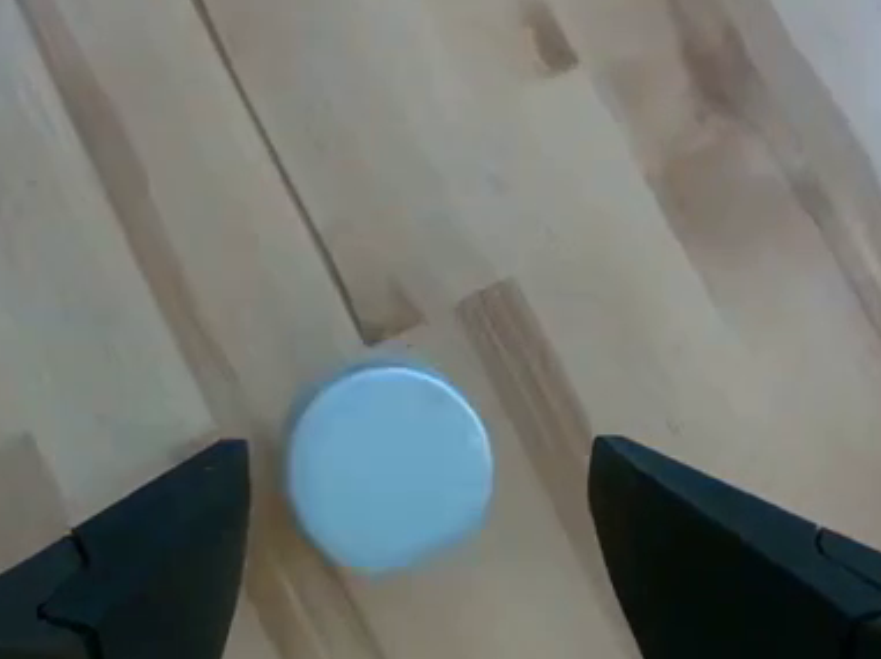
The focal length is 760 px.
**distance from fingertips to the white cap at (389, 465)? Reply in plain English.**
Measured at the fingertips, my distance to the white cap at (389, 465) is 0.6 in.

